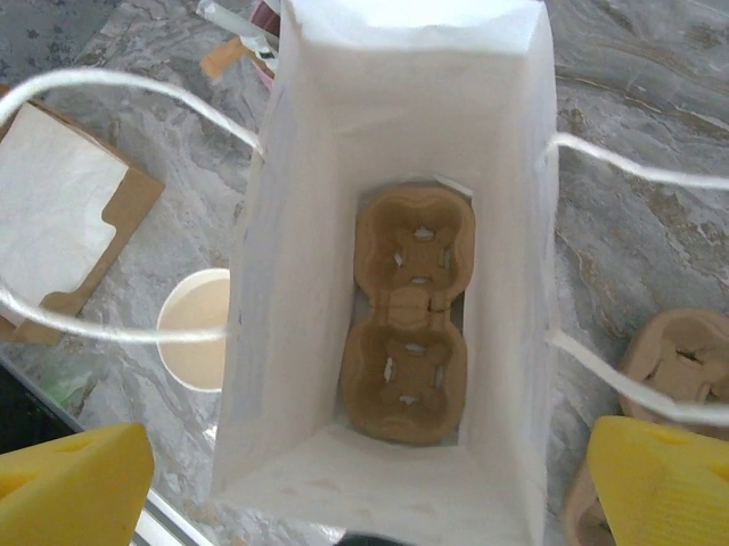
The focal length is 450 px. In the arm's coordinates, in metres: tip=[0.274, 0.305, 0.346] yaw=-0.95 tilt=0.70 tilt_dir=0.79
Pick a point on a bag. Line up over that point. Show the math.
Bag: pixel (286, 342)
Spot straight below the gripper: (420, 399)
Error right in the image ≈ -0.061 m
Error up in the image ≈ 0.034 m
Image right, in the arm's axes = (cos(yaw), sin(yaw)) = (cos(-0.95), sin(-0.95)) = (0.582, -0.813)
Image up, in the arm's axes = (-sin(yaw), cos(yaw)) = (0.813, 0.582)
Move = error right · image right + error up · image up = -0.061 · (0.582, -0.813) + 0.034 · (0.813, 0.582) = (-0.008, 0.069) m
Goal = tip + move = (0.274, 0.305) + (-0.008, 0.069) = (0.266, 0.374) m
Distance to move = √((-0.008)² + 0.069²) = 0.069 m
Lined up before moving (within 0.02 m)? 0.069 ≥ 0.02, so no
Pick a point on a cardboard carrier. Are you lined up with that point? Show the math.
Cardboard carrier: pixel (409, 330)
Spot straight below the gripper: (420, 399)
Error right in the image ≈ -0.005 m
Error up in the image ≈ 0.058 m
Image right, in the arm's axes = (cos(yaw), sin(yaw)) = (cos(-0.95), sin(-0.95)) = (0.582, -0.813)
Image up, in the arm's axes = (-sin(yaw), cos(yaw)) = (0.813, 0.582)
Move = error right · image right + error up · image up = -0.005 · (0.582, -0.813) + 0.058 · (0.813, 0.582) = (0.044, 0.038) m
Goal = tip + move = (0.274, 0.305) + (0.044, 0.038) = (0.318, 0.343) m
Distance to move = √(0.044² + 0.038²) = 0.058 m
Lined up (within 0.02 m)? 0.058 ≥ 0.02, so no
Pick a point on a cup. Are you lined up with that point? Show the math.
Cup: pixel (198, 361)
Spot straight below the gripper: (420, 399)
Error right in the image ≈ -0.168 m
Error up in the image ≈ 0.033 m
Image right, in the arm's axes = (cos(yaw), sin(yaw)) = (cos(-0.95), sin(-0.95)) = (0.582, -0.813)
Image up, in the arm's axes = (-sin(yaw), cos(yaw)) = (0.813, 0.582)
Move = error right · image right + error up · image up = -0.168 · (0.582, -0.813) + 0.033 · (0.813, 0.582) = (-0.071, 0.156) m
Goal = tip + move = (0.274, 0.305) + (-0.071, 0.156) = (0.203, 0.461) m
Distance to move = √((-0.071)² + 0.156²) = 0.171 m
Lined up (within 0.02 m)? 0.171 ≥ 0.02, so no
